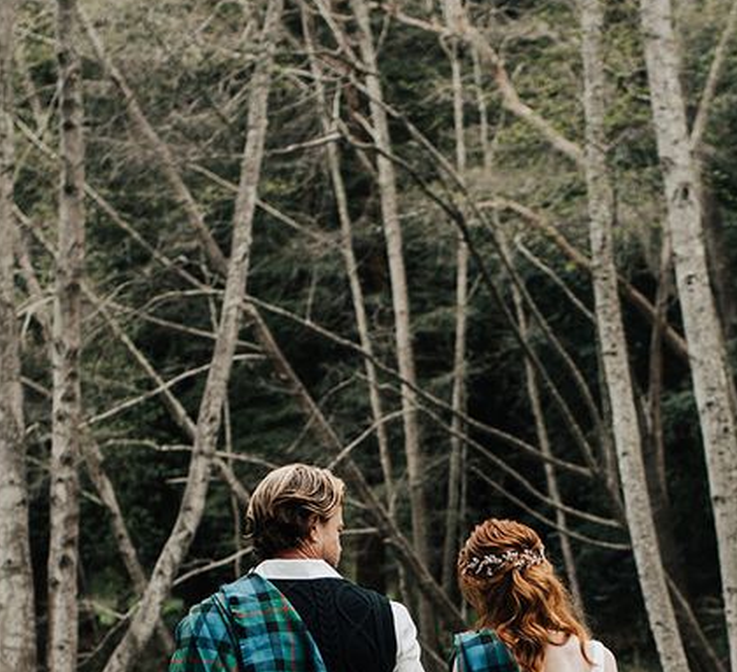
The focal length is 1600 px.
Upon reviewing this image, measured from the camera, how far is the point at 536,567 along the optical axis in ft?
12.7

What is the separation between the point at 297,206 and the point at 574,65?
8828 mm

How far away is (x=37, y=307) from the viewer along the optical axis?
1776 cm

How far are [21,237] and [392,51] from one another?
6.15 meters

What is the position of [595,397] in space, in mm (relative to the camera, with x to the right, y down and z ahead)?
(3509, 948, 24610)

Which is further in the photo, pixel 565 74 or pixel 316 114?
pixel 316 114

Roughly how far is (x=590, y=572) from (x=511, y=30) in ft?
32.9

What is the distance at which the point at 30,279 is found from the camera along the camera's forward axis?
18.4m

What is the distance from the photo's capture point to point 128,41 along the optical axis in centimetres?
1865

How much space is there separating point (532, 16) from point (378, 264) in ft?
25.5

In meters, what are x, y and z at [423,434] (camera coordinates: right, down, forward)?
(0.84, 1.49, 24.18)

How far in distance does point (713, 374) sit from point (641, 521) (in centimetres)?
166

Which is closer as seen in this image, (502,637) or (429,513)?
(502,637)

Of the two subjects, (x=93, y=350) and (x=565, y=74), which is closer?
(x=565, y=74)

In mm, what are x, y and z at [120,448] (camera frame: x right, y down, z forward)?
(-3866, 1753, 24965)

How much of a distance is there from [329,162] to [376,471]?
223 inches

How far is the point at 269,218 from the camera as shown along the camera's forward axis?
24596mm

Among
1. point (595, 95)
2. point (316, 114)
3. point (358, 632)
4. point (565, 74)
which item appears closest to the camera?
point (358, 632)

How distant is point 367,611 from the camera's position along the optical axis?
3596mm

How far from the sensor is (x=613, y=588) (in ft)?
80.3

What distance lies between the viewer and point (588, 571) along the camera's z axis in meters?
24.5

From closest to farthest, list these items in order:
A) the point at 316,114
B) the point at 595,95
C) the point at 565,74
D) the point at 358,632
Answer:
1. the point at 358,632
2. the point at 595,95
3. the point at 565,74
4. the point at 316,114

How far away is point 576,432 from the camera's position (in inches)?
600
